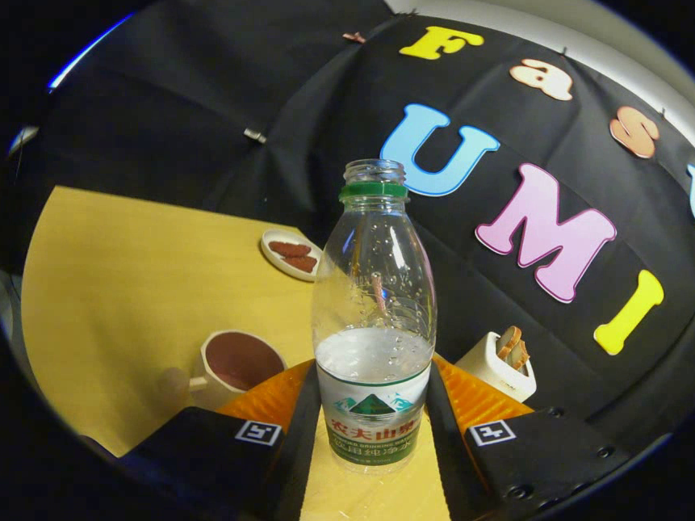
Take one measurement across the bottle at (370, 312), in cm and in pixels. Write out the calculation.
Actual size: about 5.4 cm
Edge pixels: (311, 312), (436, 312)
Apparent size = 436 - 311 = 125 px
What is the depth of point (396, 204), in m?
0.109
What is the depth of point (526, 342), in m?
0.571
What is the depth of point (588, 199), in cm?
52.8
